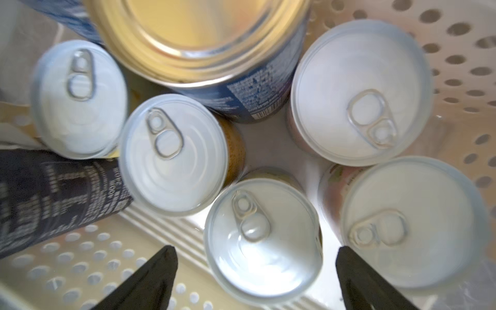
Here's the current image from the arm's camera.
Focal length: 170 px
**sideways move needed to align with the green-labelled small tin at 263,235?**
Estimate: 0.6 cm to the right.

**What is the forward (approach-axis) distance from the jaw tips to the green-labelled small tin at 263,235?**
It's 1.3 cm.

